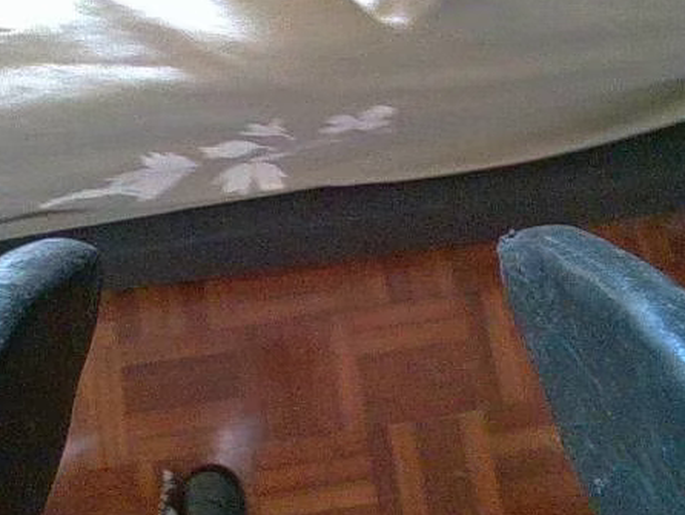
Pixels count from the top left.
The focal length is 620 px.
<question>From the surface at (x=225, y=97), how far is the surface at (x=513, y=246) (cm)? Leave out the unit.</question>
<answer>25.1</answer>
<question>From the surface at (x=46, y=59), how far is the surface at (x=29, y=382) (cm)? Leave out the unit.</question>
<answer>26.0</answer>
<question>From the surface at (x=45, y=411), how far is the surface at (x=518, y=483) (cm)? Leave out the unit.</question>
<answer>72.4</answer>
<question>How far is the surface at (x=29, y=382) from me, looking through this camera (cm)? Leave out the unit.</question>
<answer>7.1</answer>
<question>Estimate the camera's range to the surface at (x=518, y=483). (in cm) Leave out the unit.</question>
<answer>72.1</answer>
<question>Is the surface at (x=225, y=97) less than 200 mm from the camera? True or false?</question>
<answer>false</answer>
